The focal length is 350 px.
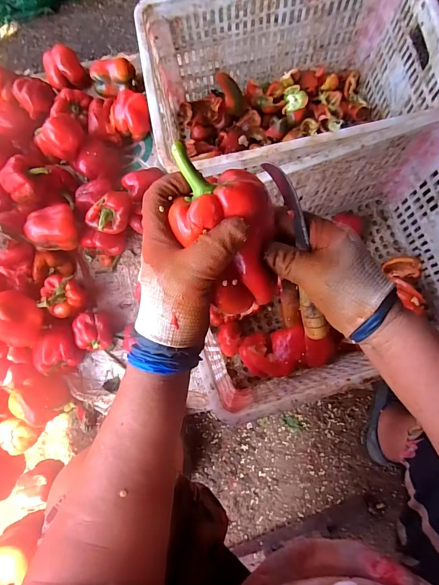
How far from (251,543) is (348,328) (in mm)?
651

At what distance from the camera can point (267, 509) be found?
735 millimetres

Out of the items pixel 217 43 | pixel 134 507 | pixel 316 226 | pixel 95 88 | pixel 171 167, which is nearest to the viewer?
pixel 134 507

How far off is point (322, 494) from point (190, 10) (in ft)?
3.27

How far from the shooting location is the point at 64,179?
32.24 inches

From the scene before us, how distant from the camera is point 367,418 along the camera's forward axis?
0.74 m

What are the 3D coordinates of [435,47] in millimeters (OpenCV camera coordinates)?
(368, -419, 594)

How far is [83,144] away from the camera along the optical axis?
830 millimetres

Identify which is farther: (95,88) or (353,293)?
(95,88)

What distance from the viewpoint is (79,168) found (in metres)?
0.83

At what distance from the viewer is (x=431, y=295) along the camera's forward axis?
2.476 ft

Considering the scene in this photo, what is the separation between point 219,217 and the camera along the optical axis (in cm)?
26.1

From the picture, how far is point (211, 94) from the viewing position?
0.85 meters

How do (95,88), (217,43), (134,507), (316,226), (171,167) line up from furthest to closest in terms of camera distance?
(95,88)
(217,43)
(171,167)
(316,226)
(134,507)

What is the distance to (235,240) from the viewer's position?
25.7 cm

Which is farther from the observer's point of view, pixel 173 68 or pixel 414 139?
pixel 173 68

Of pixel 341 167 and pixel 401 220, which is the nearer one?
pixel 341 167

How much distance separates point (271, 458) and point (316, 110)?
80.0 cm

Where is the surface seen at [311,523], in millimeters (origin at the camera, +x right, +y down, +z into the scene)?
(184, 464, 698)

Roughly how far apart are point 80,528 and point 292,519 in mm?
613

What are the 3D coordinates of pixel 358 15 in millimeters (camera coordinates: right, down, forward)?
(296, -590, 743)

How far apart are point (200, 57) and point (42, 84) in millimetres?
417

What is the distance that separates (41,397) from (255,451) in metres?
0.48
